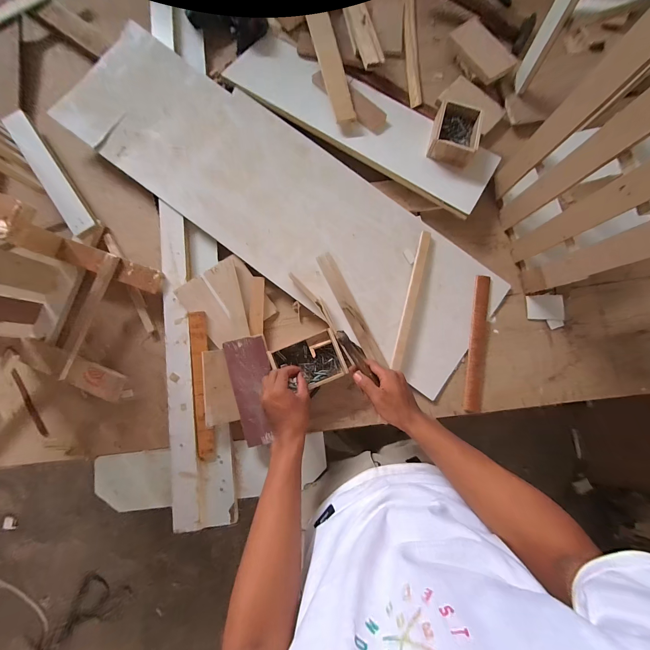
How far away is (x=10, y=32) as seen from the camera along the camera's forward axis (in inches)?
25.77

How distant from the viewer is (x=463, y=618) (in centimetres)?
22.1

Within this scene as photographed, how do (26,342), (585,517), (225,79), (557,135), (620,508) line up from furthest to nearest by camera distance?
(585,517)
(620,508)
(225,79)
(26,342)
(557,135)

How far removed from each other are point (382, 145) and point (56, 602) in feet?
7.353

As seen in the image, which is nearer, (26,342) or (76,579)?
(26,342)

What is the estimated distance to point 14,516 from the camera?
130.0 centimetres

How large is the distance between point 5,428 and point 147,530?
1019 millimetres

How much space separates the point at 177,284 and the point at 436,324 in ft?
1.886

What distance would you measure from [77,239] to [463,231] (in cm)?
88.6

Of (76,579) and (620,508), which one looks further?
(76,579)

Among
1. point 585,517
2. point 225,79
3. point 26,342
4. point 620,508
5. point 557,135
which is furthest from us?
point 585,517

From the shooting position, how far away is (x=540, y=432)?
4.105 ft

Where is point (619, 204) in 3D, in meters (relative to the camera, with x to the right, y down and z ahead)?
(0.434, -0.178, 0.403)

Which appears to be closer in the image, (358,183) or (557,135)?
(557,135)

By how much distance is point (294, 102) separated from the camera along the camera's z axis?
637 mm

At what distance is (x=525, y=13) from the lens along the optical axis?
69.0 cm

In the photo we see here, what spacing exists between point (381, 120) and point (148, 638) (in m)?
2.188

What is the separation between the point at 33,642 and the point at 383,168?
243.1cm

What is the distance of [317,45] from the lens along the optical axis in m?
0.634

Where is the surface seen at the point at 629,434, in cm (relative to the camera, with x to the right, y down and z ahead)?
(153.3, 55.1, 137.8)

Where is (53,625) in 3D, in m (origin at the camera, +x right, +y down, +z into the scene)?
(-1.241, 1.375, 1.251)

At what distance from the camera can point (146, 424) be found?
0.606 metres

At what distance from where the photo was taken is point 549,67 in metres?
0.707
